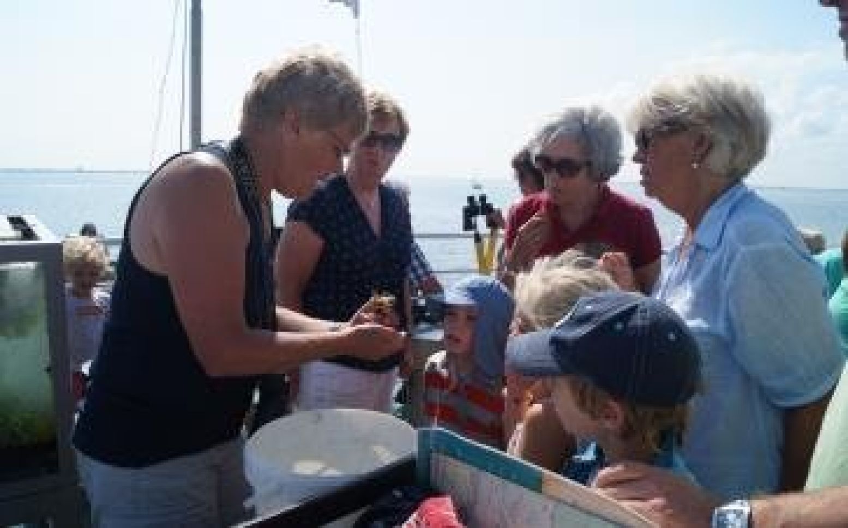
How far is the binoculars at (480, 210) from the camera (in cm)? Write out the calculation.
Endpoints: (475, 195), (475, 231)
Physical size ≈ 27.9 cm
Size in the image = 231 - 195 = 36 px
Focal length ≈ 780 px
Distance from the camera = focal length · physical size / size in the image = 780 · 27.9 / 36 = 604.5 cm
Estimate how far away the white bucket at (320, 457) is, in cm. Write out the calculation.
Endpoints: (252, 501), (416, 432)
Physical size ≈ 37.0 cm
Size in the image = √((416 - 252)² + (501 - 432)²) = 178 px
Distance from the camera = focal length · physical size / size in the image = 780 · 37.0 / 178 = 162.1 cm
